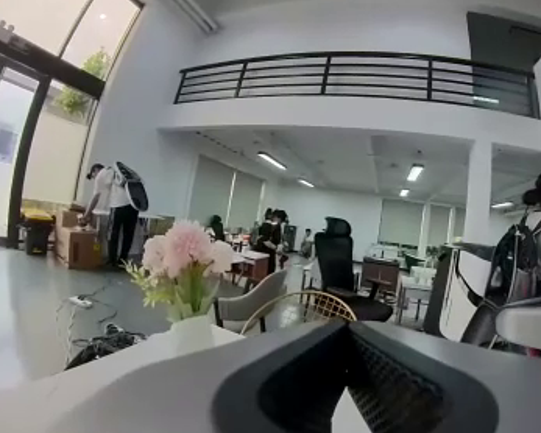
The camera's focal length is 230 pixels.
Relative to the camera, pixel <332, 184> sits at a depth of 19 feet.
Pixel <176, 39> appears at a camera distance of 14 feet.
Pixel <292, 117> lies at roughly 10 feet from the camera.
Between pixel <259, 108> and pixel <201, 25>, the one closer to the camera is pixel <259, 108>.
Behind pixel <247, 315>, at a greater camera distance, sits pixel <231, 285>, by 8 feet.
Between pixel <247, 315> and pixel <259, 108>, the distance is 10 feet.
